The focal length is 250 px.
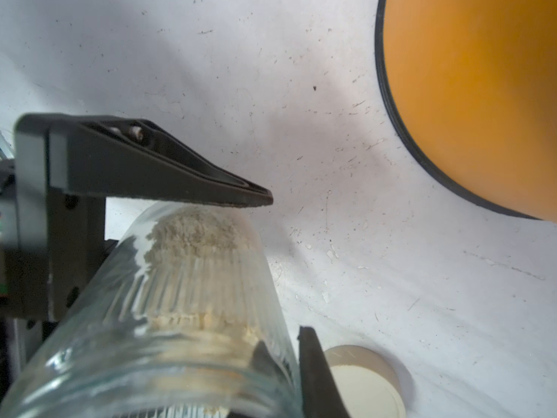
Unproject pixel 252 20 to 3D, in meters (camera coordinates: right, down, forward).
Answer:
(-0.020, -0.133, 0.186)

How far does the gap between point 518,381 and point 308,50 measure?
0.282 metres

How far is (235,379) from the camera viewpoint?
0.063 meters

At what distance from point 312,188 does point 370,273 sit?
0.257ft

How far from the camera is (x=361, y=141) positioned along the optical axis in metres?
0.185

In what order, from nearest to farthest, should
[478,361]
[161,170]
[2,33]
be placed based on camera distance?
[161,170] < [478,361] < [2,33]

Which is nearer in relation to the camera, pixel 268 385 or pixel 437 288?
pixel 268 385

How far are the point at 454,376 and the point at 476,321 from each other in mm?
48

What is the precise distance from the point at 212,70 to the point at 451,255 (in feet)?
0.745

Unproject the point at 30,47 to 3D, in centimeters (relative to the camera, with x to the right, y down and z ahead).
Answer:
(-23.5, -14.3, 23.9)

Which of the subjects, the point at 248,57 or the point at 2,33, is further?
the point at 2,33

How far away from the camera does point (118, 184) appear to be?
90 mm

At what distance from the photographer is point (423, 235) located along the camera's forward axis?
18.8 cm

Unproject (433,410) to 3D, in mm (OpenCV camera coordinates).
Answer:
(129, 157, 213)

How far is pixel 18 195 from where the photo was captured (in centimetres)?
8.2

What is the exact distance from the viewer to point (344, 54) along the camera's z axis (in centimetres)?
17.6

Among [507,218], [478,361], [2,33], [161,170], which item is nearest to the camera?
[161,170]

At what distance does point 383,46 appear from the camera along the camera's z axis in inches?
6.20

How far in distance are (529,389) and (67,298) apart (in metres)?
0.303

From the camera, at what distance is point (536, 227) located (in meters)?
0.169

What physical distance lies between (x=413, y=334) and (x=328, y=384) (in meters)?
0.173

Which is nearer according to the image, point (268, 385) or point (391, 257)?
point (268, 385)

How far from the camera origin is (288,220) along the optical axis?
21.0cm
